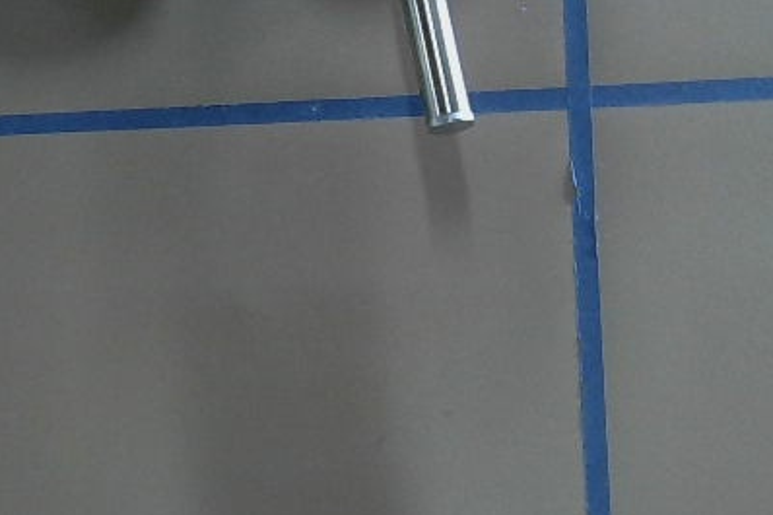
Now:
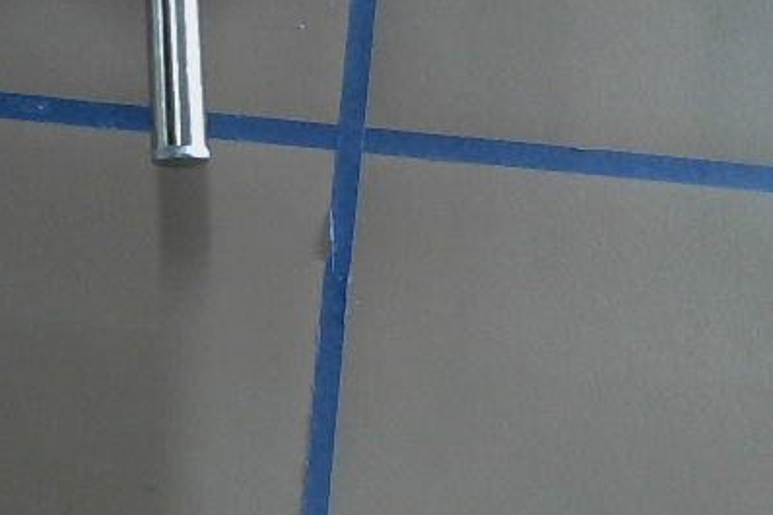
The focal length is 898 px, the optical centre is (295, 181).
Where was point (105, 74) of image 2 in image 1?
[363, 75]
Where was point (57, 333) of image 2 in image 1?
[352, 291]
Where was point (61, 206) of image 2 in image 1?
[341, 187]
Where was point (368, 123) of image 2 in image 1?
[593, 82]
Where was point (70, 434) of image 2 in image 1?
[375, 374]
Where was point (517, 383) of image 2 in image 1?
[763, 291]
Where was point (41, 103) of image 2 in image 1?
[314, 106]
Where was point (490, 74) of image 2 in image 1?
[697, 24]
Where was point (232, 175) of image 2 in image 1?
[480, 143]
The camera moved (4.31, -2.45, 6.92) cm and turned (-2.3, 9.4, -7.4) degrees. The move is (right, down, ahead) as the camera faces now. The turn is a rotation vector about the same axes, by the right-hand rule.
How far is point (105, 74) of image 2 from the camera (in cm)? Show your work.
In image 1: (363, 75)
Lens distortion: small
Without the rotation = (363, 75) rotated by (2.3, -9.4, 7.4) degrees = (231, 38)
Disparity in x = 231 - 105 = 126 px
Pixels from centre = 231 - 295 = -64 px
Depth = (focal length * move right - pixels from centre * move ahead) / disparity = (898 * 4.31 - (-64) * 6.92) / 126 = (3870.38 - (-442.88)) / 126 = 4313.26 / 126 = 34.2 cm
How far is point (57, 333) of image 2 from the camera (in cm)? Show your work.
In image 1: (352, 291)
Lens distortion: small
Without the rotation = (352, 291) rotated by (2.3, -9.4, 7.4) degrees = (192, 252)
Disparity in x = 192 - 57 = 135 px
Pixels from centre = 192 - 295 = -103 px
Depth = (focal length * move right - pixels from centre * move ahead) / disparity = (898 * 4.31 - (-103) * 6.92) / 135 = (3870.38 - (-712.76)) / 135 = 4583.14 / 135 = 33.9 cm
